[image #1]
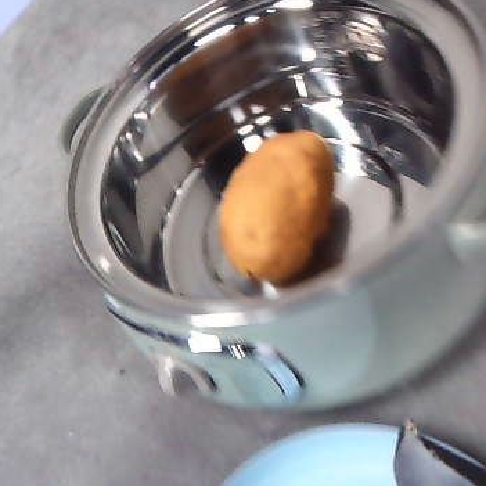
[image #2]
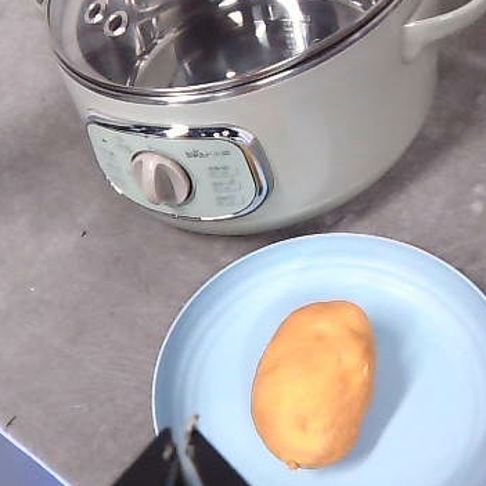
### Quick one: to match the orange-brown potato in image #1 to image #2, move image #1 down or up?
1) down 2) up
1

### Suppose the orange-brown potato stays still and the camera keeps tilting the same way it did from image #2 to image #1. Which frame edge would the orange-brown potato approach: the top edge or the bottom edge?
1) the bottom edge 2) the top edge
2

